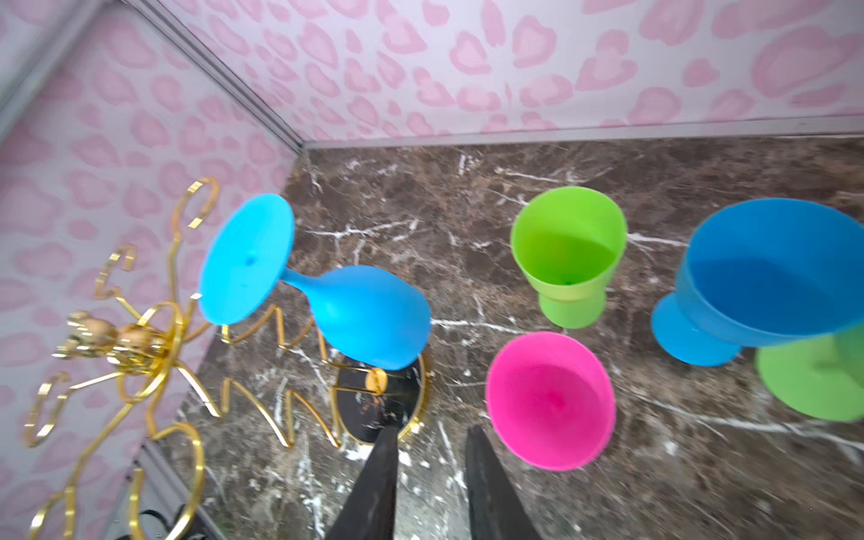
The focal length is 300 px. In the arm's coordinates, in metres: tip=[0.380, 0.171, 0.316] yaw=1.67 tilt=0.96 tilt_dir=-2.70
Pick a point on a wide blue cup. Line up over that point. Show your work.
Wide blue cup: pixel (769, 282)
Where the gripper would land: (521, 425)
Error right in the image ~ 0.188 m
Error up in the image ~ 0.090 m
Image right, in the arm's axes = (cos(yaw), sin(yaw)) = (cos(1.67), sin(1.67)) = (-0.099, 0.995)
Image up, in the arm's axes = (-sin(yaw), cos(yaw)) = (-0.995, -0.099)
Move = error right * image right + error up * image up = 0.188 * (-0.099, 0.995) + 0.090 * (-0.995, -0.099) = (-0.108, 0.178) m
Goal = tip + move = (0.380, 0.171) + (-0.108, 0.178) = (0.272, 0.349) m
Length of the move = sqrt((-0.108)**2 + 0.178**2) = 0.208 m
Lined up already (within 0.02 m)? 0.208 >= 0.02, so no
